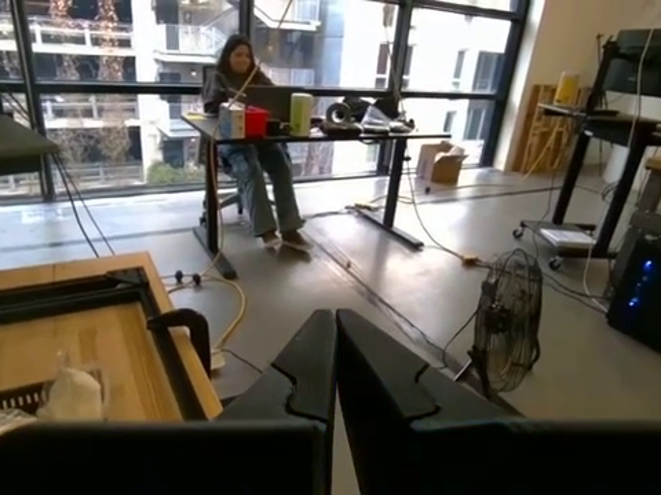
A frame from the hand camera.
Operator: Please tell me the depth of point (142,224) as seen from the camera.
A. 0.68 metres
B. 0.32 metres
C. 3.05 metres
D. 1.43 metres
Robot: C. 3.05 metres
Operator: point (22,186) vs point (251,343), which is further away
A. point (251,343)
B. point (22,186)
Robot: B. point (22,186)
Operator: Is the gap between the camera and point (653,272) smaller than 4 metres?
A. No
B. Yes
Robot: B. Yes
Operator: how far apart point (653,272) and point (22,186)
A. 7.93 metres
B. 4.09 metres
Robot: B. 4.09 metres
Operator: how far away is point (522,178) from point (251,343)
A. 4.31 metres
B. 1.98 metres
Robot: A. 4.31 metres
Operator: whats closer to the camera point (522,178) or point (321,200)
A. point (321,200)
B. point (522,178)
Robot: A. point (321,200)
Operator: Point (139,176) and point (321,200): distance?
A. 1.50 metres
B. 3.30 metres
C. 0.69 metres
D. 0.31 metres
Robot: A. 1.50 metres
